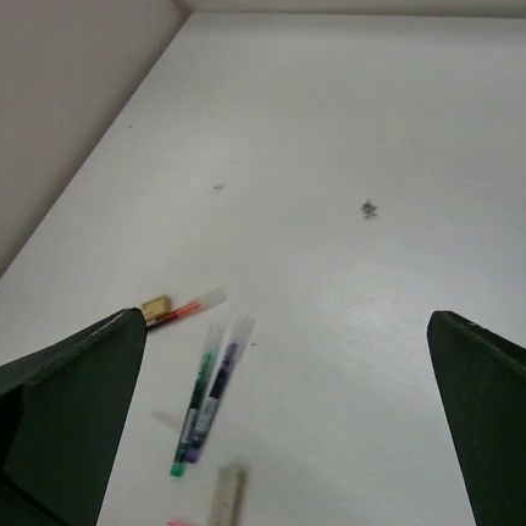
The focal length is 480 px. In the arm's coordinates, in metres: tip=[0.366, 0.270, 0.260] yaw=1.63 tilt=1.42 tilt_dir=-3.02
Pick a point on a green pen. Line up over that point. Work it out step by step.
Green pen: at (216, 333)
Going straight down, the gripper lands at: (435, 449)
Gap right in the image ≈ -0.192 m
Gap up in the image ≈ 0.123 m
Image right, in the arm's axes = (cos(yaw), sin(yaw)) = (cos(1.63), sin(1.63)) = (-0.059, 0.998)
Image up, in the arm's axes = (-sin(yaw), cos(yaw)) = (-0.998, -0.059)
Move = gap right × image right + gap up × image up = -0.192 × (-0.059, 0.998) + 0.123 × (-0.998, -0.059) = (-0.111, -0.199) m
Goal = tip + move = (0.366, 0.270) + (-0.111, -0.199) = (0.255, 0.071) m
Length of the move = √((-0.111)² + (-0.199)²) = 0.228 m
Lined up to begin with (within 0.02 m)? 0.228 ≥ 0.02, so no
